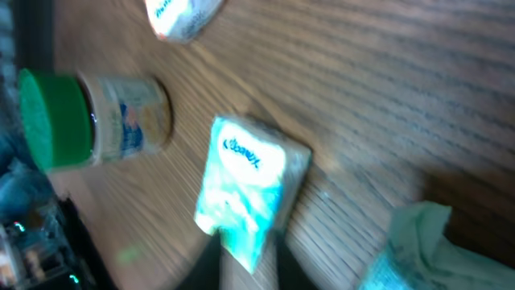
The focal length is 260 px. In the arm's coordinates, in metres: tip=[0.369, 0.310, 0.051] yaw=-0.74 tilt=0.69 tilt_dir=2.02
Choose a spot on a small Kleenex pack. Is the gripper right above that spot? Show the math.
Small Kleenex pack: at (258, 161)
Going straight down, the gripper lands at: (321, 192)
Error right in the image ≈ -0.022 m
Error up in the image ≈ 0.019 m
Image right, in the arm's axes = (cos(yaw), sin(yaw)) = (cos(-0.74), sin(-0.74)) = (0.738, -0.674)
Image up, in the arm's axes = (-sin(yaw), cos(yaw)) = (0.674, 0.738)
Move = error right · image right + error up · image up = -0.022 · (0.738, -0.674) + 0.019 · (0.674, 0.738) = (-0.003, 0.029) m
Goal = tip + move = (0.369, 0.310) + (-0.003, 0.029) = (0.366, 0.339) m
Distance to move = √((-0.003)² + 0.029²) = 0.029 m
Lined up (within 0.02 m)? 0.029 ≥ 0.02, so no
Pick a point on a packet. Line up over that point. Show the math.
Packet: at (178, 16)
Going straight down, the gripper lands at: (321, 192)
Error right in the image ≈ -0.085 m
Error up in the image ≈ 0.097 m
Image right, in the arm's axes = (cos(yaw), sin(yaw)) = (cos(-0.74), sin(-0.74)) = (0.738, -0.674)
Image up, in the arm's axes = (-sin(yaw), cos(yaw)) = (0.674, 0.738)
Move = error right · image right + error up · image up = -0.085 · (0.738, -0.674) + 0.097 · (0.674, 0.738) = (0.003, 0.129) m
Goal = tip + move = (0.369, 0.310) + (0.003, 0.129) = (0.372, 0.439) m
Distance to move = √(0.003² + 0.129²) = 0.129 m
Lined up before moving (within 0.02 m)? 0.129 ≥ 0.02, so no
